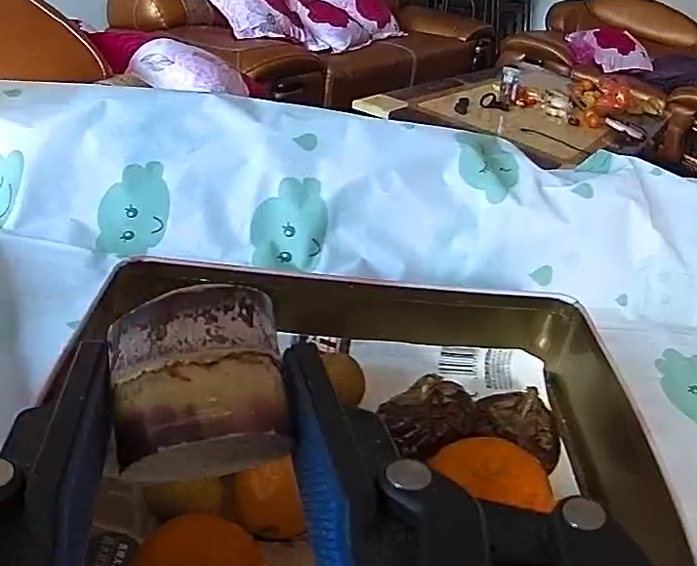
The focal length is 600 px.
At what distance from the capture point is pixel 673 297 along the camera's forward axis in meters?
0.334

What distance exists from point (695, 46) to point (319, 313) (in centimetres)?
398.3

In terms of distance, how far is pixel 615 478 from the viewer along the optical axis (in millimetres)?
203

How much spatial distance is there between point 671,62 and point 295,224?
3.637m

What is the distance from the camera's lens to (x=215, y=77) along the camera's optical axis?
4.382ft

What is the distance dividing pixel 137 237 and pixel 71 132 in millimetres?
86

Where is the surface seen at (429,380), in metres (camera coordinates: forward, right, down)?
(0.218, 0.030, 0.036)

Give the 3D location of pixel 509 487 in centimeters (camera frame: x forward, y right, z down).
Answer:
(17.7, 5.3, 6.4)

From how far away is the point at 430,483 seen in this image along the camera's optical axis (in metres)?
0.084

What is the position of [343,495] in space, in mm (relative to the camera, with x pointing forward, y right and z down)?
(83, 0, 30)

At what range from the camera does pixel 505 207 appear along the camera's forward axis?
0.334m

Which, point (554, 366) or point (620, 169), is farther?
point (620, 169)

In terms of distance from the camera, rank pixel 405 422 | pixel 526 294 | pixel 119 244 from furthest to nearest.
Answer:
pixel 119 244
pixel 526 294
pixel 405 422

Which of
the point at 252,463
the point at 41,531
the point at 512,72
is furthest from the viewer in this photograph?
the point at 512,72

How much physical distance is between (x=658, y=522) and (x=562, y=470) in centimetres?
6.4

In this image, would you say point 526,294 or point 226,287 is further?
point 526,294

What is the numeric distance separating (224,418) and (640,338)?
0.290m

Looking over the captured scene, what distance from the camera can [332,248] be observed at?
33.2 centimetres

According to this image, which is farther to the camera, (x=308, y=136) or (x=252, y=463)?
(x=308, y=136)

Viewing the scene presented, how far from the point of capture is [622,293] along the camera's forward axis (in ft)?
1.108

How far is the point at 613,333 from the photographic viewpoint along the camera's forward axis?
0.320 meters

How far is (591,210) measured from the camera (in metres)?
0.333

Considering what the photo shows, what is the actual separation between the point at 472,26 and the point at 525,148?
2.265 meters
